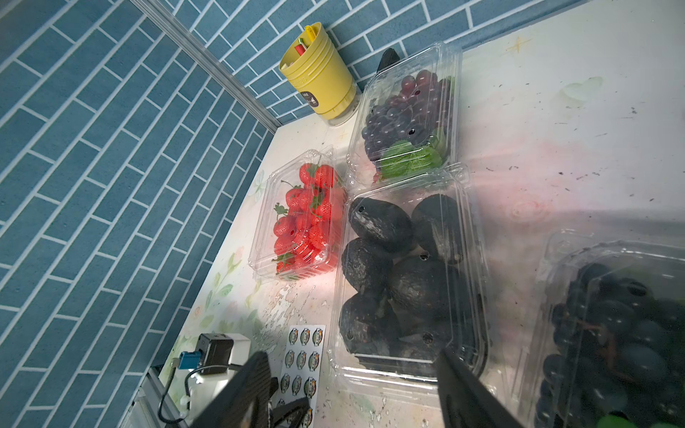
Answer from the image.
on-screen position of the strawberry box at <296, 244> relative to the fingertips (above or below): above
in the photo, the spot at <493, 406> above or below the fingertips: below
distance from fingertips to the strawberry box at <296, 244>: 274 mm
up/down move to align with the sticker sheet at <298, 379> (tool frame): 251 mm down
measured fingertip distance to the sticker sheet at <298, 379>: 300 mm
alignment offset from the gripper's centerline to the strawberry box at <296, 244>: 76 mm to the left / 101 mm down
